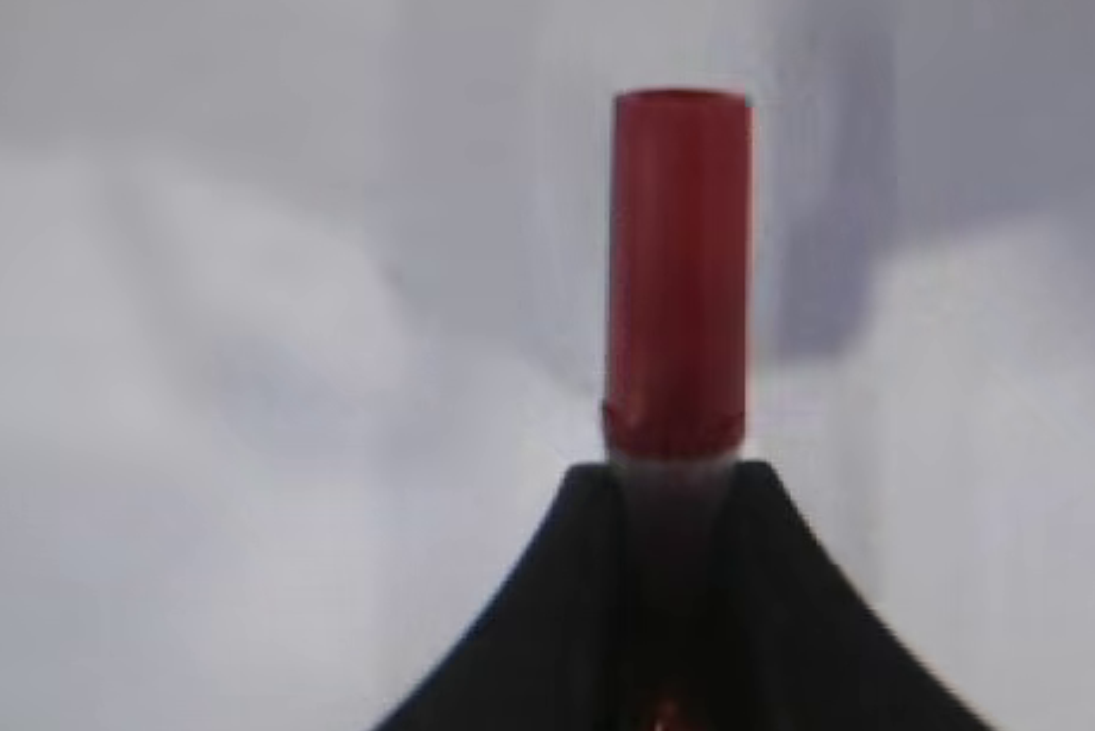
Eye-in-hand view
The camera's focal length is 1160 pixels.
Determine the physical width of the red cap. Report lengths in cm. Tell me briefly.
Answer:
About 1.2 centimeters.
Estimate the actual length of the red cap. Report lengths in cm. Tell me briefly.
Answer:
It comes to about 3.3 centimeters.
